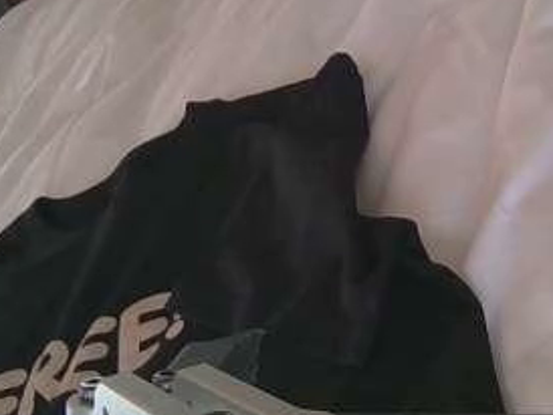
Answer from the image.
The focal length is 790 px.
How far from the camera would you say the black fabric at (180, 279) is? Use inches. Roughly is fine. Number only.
20
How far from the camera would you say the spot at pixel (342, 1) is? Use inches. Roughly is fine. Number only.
28
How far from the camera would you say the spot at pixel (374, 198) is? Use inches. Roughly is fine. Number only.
18
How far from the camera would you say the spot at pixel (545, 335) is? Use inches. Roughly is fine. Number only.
12
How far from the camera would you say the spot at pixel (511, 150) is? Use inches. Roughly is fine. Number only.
16
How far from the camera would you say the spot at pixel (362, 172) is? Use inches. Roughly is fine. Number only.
19
